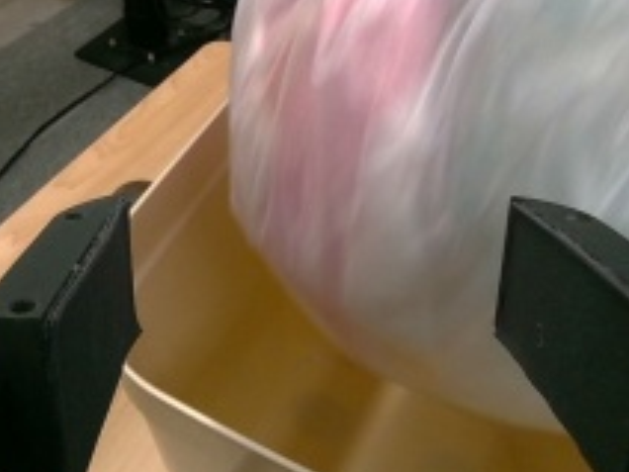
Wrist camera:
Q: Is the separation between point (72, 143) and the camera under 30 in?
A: No.
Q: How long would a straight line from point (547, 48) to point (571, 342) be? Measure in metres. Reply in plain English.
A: The distance of point (547, 48) from point (571, 342) is about 0.080 m.
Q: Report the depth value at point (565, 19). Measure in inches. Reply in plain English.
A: The distance from the camera to point (565, 19) is 5.6 in.
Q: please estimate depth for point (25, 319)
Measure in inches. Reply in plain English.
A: The depth of point (25, 319) is 2.6 in.
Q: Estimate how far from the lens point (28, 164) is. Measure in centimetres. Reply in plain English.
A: Point (28, 164) appears at a camera distance of 147.8 cm.
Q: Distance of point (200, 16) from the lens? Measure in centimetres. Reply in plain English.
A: Measured from the camera, point (200, 16) is 187.1 cm away.
